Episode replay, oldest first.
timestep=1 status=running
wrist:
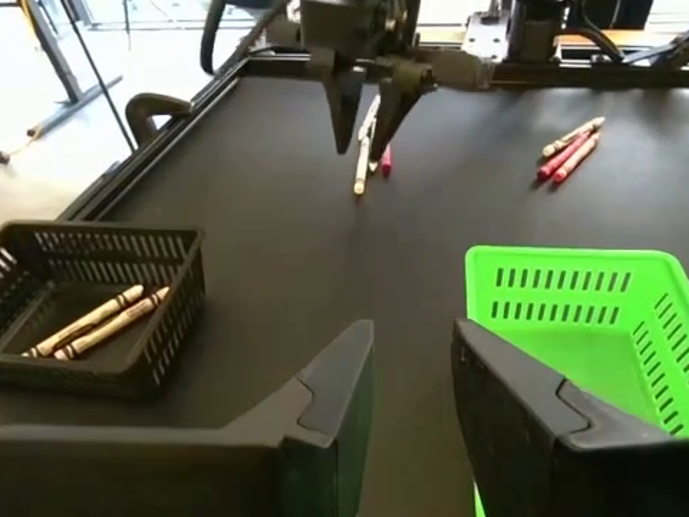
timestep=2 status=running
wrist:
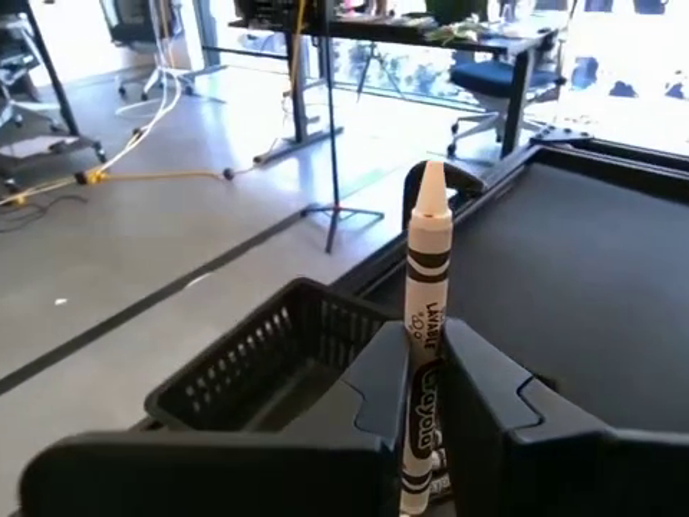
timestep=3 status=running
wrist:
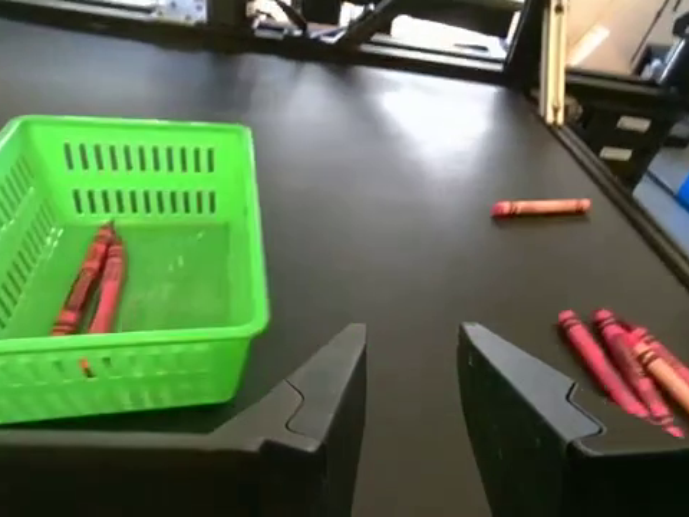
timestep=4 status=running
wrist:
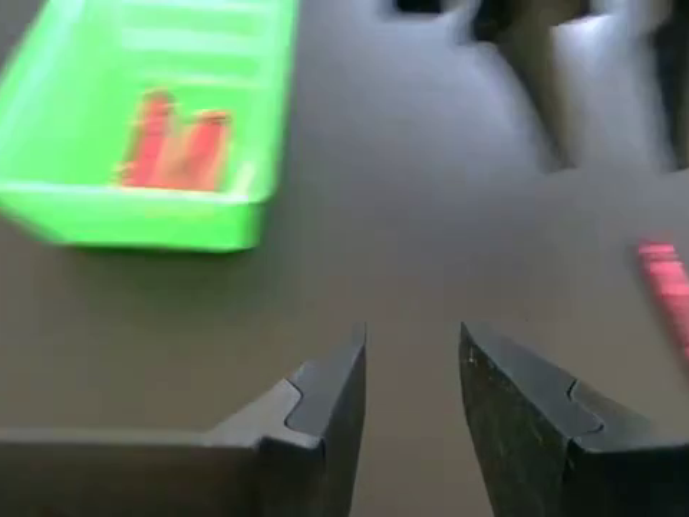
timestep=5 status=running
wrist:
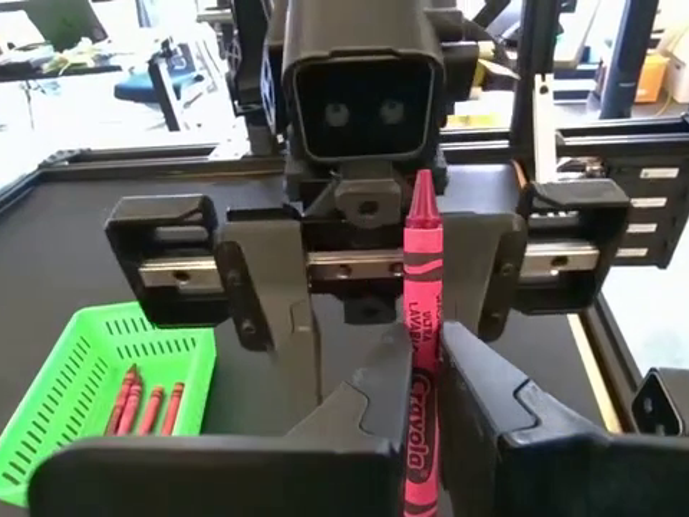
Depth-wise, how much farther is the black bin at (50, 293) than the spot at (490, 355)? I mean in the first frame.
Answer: 26.5 cm.
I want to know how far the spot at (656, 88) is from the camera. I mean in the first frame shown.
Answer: 49.8 cm.
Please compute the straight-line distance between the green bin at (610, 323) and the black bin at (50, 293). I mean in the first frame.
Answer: 38.5 cm.
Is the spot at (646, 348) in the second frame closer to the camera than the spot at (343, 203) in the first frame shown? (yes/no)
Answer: Yes.
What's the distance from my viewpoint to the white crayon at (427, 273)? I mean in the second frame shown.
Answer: 9.0 cm.
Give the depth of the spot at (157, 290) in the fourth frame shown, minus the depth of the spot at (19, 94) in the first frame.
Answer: -265.1 cm.
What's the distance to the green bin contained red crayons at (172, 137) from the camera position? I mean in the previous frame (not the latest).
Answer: 26.3 cm.
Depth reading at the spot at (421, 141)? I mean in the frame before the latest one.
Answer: 29.0 cm.
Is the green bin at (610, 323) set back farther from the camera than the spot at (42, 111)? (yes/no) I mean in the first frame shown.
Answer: No.
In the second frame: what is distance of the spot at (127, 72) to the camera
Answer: 456.5 cm.
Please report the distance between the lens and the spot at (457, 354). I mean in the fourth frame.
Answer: 21.9 cm.
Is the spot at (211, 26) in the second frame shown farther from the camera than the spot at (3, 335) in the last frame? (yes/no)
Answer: Yes.
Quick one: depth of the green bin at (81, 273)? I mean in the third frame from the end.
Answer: 21.6 cm.
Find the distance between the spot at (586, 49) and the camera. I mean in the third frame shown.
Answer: 323.0 cm.
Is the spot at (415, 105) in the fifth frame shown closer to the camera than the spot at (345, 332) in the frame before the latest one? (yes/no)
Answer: Yes.
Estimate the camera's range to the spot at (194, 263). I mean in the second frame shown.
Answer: 190.6 cm.
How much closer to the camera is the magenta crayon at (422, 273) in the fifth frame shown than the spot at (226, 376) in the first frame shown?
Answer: 19.3 cm.
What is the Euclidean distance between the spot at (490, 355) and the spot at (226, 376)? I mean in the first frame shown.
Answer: 23.5 cm.
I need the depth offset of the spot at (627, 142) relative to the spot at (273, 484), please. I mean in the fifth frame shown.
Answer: 55.5 cm.
